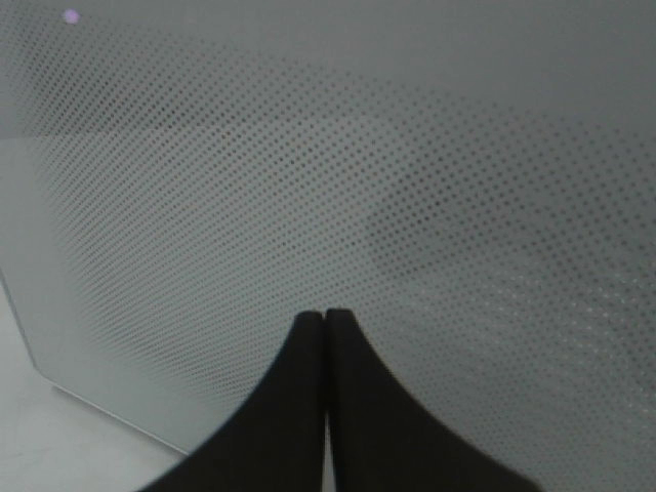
| distance camera to the point at x=111, y=439 (inches) | 10 |
| the point at x=272, y=415 depth from viewpoint (inches) | 3 |
| depth at the point at x=170, y=462 (inches) | 10 |
| the point at x=356, y=438 camera depth (inches) | 3 |
| the point at x=370, y=406 distance from lens (inches) | 3 |
| the point at x=178, y=427 depth estimate (inches) | 10 |
